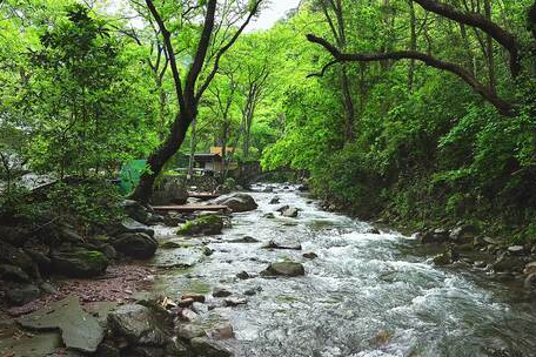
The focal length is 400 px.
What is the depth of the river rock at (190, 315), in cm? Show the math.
Opposite edges: (181, 309), (197, 319)
Actual size ≈ 29.7 cm
Size in pixels = √((197 − 181)² + (319 − 309)²) = 19 px
Depth = focal length × actual size ÷ size in pixels = 400 × 29.7 ÷ 19 = 625.3 cm
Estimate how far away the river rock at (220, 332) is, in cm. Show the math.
Opposite edges: (208, 333), (234, 332)
Actual size ≈ 38.1 cm
Size in pixels = √((234 − 208)² + (333 − 332)²) = 26 px
Depth = focal length × actual size ÷ size in pixels = 400 × 38.1 ÷ 26 = 586.2 cm
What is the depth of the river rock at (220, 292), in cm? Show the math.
Opposite edges: (212, 293), (232, 293)
Actual size ≈ 37.8 cm
Size in pixels = 232 − 212 = 20 px
Depth = focal length × actual size ÷ size in pixels = 400 × 37.8 ÷ 20 = 756.0 cm
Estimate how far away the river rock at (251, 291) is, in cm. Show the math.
Opposite edges: (243, 293), (262, 289)
Actual size ≈ 38.9 cm
Size in pixels = √((262 − 243)² + (293 − 289)²) = 19 px
Depth = focal length × actual size ÷ size in pixels = 400 × 38.9 ÷ 19 = 818.9 cm
